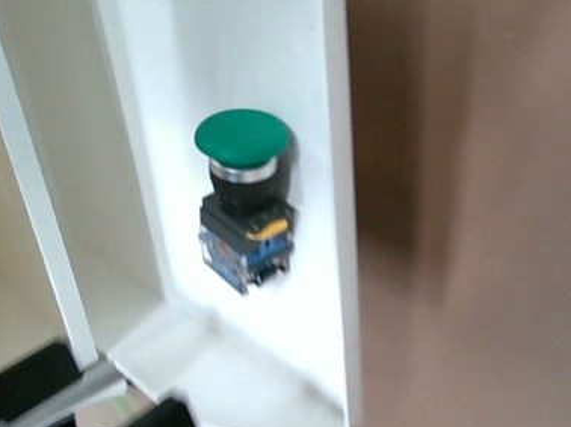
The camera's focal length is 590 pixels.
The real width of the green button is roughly four centimetres.
